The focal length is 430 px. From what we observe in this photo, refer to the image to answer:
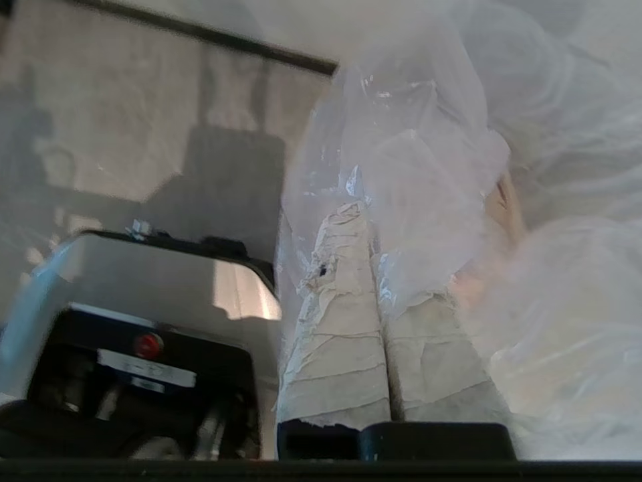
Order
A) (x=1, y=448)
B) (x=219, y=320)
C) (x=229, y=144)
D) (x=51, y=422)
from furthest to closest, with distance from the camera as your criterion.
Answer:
(x=229, y=144) > (x=219, y=320) > (x=51, y=422) > (x=1, y=448)

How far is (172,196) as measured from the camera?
818mm

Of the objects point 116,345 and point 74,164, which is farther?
point 74,164

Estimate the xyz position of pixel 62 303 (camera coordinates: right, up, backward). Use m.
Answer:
(-0.338, -0.082, -0.567)

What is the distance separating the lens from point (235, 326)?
0.52 m

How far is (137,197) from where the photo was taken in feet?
2.74

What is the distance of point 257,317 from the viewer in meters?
0.51

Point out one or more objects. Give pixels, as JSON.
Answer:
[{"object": "trash bag", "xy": [438, 175]}]

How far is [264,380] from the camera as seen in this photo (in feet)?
1.70

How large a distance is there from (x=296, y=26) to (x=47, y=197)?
0.62m

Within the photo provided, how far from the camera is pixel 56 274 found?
566mm

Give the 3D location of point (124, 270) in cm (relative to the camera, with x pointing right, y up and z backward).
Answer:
(-24.7, -3.6, -54.7)

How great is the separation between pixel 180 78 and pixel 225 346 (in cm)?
53.8

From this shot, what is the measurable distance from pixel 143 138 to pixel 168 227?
0.18m

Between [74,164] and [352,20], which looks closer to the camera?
[352,20]

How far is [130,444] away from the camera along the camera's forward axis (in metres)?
0.42

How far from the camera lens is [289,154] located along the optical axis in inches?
30.55

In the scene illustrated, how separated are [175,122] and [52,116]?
0.27 metres
